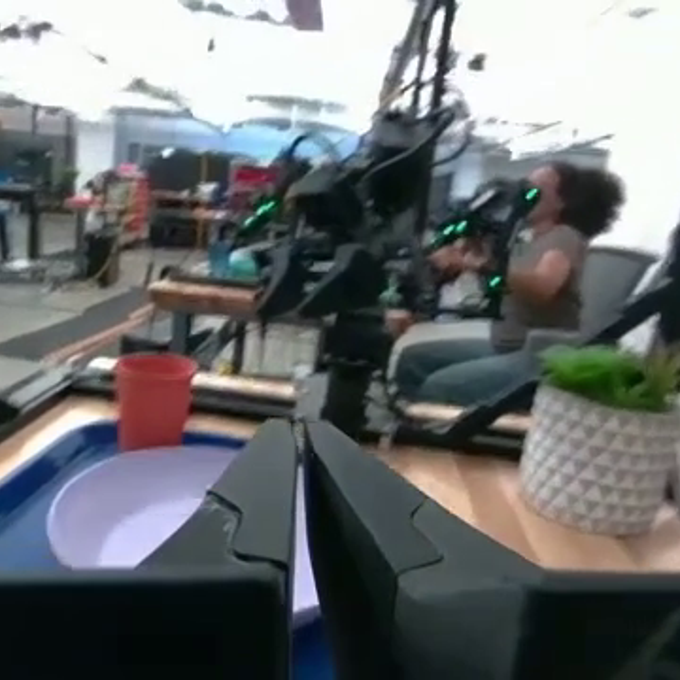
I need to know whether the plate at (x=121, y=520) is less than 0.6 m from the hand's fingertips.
Yes.

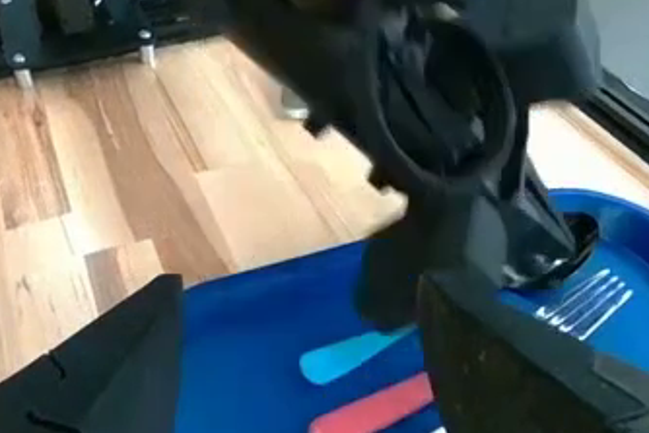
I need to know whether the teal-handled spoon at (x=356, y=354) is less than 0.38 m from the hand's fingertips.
Yes.

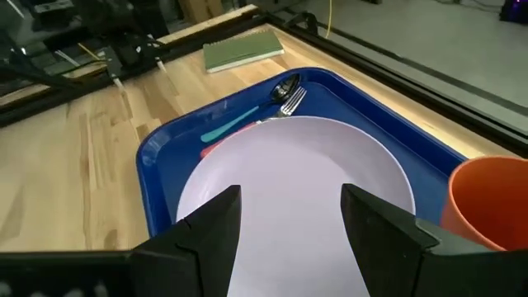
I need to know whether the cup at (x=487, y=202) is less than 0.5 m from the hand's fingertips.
Yes.

